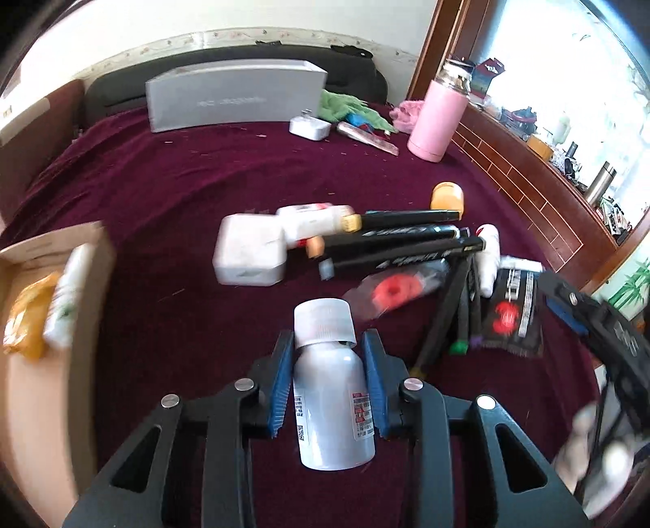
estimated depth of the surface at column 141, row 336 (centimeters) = 13
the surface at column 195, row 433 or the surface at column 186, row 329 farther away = surface at column 186, row 329
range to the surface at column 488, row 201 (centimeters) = 33
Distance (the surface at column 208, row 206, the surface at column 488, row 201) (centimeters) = 40
